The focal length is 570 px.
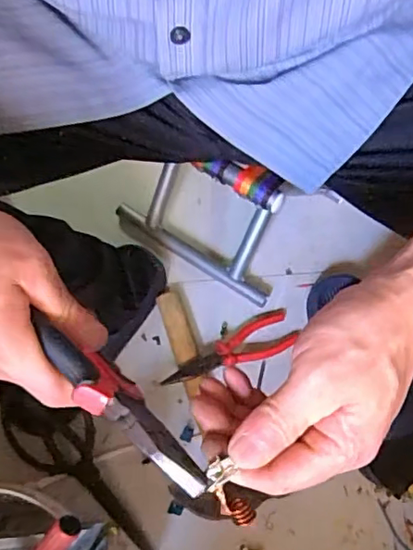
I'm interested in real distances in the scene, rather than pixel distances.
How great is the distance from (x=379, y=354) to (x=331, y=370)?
0.96 inches

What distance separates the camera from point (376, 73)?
40.5 cm

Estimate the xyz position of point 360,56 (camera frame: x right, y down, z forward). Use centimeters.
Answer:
(10.6, -14.8, 40.5)

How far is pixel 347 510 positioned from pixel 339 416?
17.82 inches

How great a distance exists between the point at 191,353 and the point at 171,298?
81mm

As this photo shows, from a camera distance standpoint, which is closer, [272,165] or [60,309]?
[60,309]

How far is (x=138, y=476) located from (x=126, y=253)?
275mm

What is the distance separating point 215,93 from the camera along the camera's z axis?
16.62 inches

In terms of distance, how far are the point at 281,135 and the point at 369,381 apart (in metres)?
0.235

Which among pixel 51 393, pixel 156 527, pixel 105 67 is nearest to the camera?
pixel 51 393

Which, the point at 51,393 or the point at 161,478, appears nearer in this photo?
the point at 51,393

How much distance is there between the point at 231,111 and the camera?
0.429 meters

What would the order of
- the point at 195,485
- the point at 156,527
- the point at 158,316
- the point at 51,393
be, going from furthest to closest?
the point at 158,316, the point at 156,527, the point at 51,393, the point at 195,485

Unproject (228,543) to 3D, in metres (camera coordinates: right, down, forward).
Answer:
(0.025, 0.319, 0.638)

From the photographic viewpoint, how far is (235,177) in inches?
21.79

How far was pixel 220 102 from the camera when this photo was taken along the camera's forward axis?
1.397ft

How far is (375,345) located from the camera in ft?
0.857

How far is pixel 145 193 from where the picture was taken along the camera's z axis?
0.824m

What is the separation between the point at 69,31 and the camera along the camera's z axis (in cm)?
43.4

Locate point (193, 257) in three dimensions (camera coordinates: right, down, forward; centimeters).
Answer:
(-1.8, -2.2, 80.2)

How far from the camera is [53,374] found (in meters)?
0.301

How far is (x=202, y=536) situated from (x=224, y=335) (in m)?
0.254

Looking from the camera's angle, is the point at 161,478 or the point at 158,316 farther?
the point at 158,316
